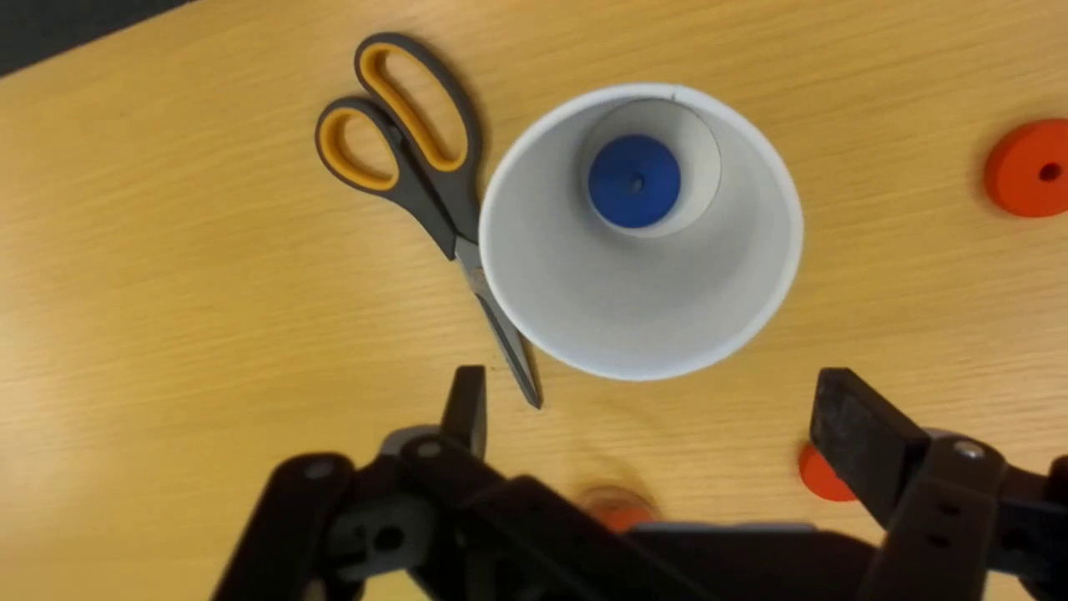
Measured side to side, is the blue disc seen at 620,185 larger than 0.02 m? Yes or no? yes
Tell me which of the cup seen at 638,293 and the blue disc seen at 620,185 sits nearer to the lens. the cup
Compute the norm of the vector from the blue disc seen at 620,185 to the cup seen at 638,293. 6.5 cm
